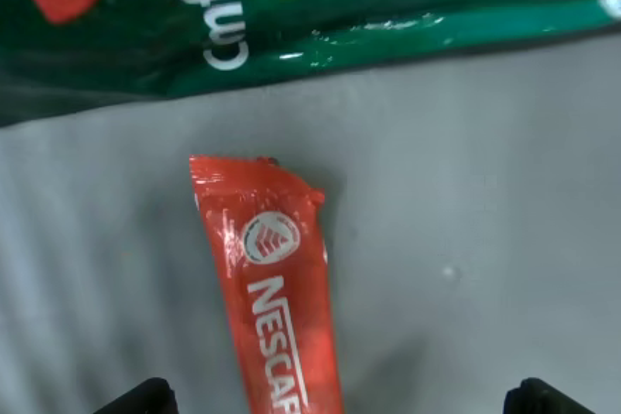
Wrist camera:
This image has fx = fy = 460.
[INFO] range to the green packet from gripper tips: 9 centimeters.
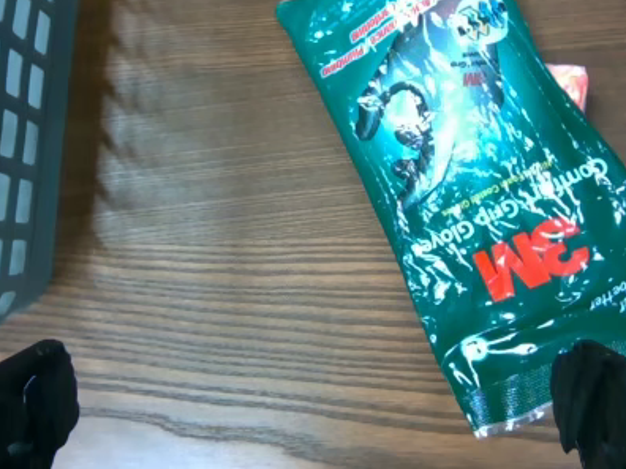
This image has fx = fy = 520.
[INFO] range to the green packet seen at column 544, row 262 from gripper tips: 21 centimeters.
